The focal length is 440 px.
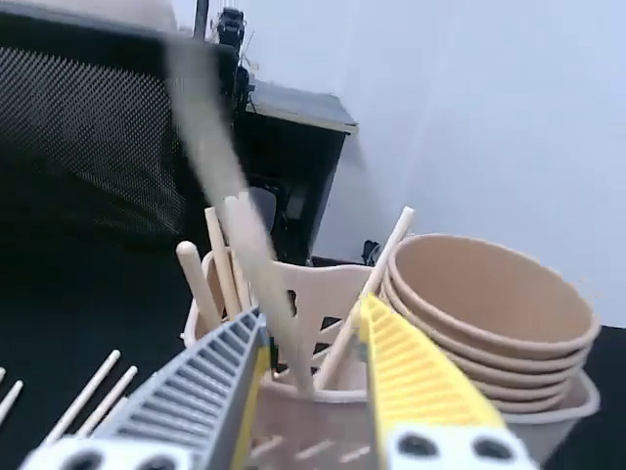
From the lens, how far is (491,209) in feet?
4.10

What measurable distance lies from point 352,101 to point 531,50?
76.4cm

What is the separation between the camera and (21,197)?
469 millimetres

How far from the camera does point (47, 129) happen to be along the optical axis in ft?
1.41

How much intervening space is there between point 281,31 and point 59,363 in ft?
5.61

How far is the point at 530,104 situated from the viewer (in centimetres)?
115.2

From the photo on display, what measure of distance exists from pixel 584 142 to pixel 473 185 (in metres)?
0.38

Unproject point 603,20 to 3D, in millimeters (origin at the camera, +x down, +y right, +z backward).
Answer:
(-455, 655, -962)

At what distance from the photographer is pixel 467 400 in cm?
8.7

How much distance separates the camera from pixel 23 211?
47.9 centimetres

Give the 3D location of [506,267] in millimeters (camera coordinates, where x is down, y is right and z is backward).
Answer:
(17, 90, -197)

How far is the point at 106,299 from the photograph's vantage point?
1.281 ft

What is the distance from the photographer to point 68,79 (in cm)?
40.2

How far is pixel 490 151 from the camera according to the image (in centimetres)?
128.6

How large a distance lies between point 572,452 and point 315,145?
1537 mm

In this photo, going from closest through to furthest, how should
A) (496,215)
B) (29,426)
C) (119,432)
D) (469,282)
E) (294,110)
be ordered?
1. (119,432)
2. (469,282)
3. (29,426)
4. (496,215)
5. (294,110)

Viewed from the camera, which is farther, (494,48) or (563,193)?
(494,48)

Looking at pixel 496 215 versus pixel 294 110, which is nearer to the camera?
pixel 496 215

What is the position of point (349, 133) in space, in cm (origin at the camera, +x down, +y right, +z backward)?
(-38.0, 18.8, -177.1)

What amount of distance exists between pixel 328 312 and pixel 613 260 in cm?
90.4

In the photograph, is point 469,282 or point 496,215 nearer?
point 469,282

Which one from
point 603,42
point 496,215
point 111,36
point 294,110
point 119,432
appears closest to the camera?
point 119,432

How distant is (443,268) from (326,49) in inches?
68.58
